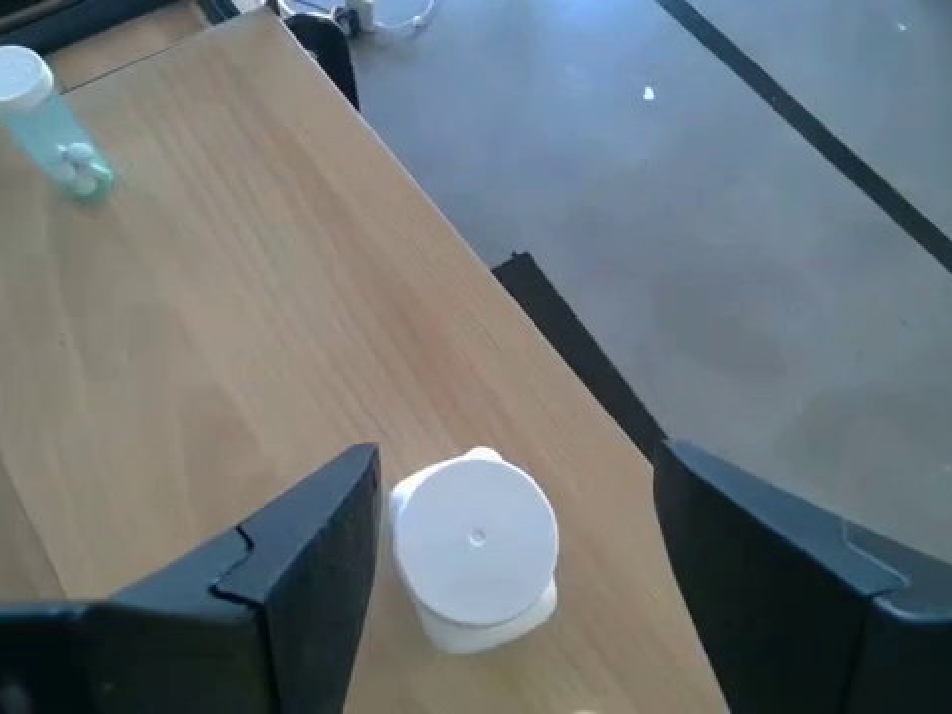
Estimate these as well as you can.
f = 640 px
Looking at the white bottle at [469, 506], how wide is it? [inches] roughly 1.5 inches
Which one is closer up, the white bottle at [469, 506] or the small white-capped bottle at [10, 88]? the white bottle
